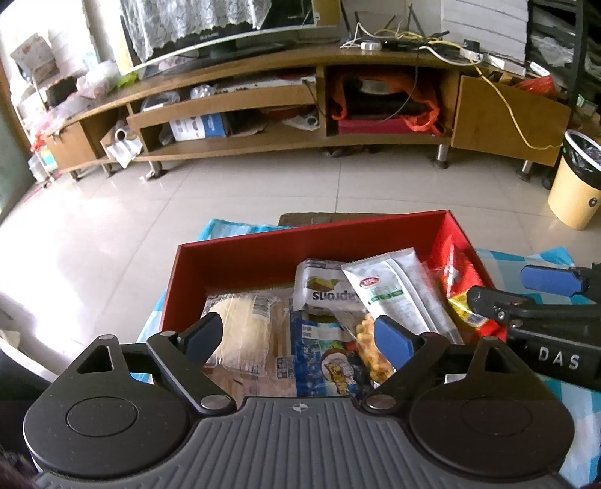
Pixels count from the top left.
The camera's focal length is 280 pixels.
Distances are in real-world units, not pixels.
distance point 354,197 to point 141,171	97 cm.
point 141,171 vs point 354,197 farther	Point 141,171.
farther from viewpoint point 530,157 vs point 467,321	Point 530,157.
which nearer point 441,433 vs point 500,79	Point 441,433.
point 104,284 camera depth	71 cm.
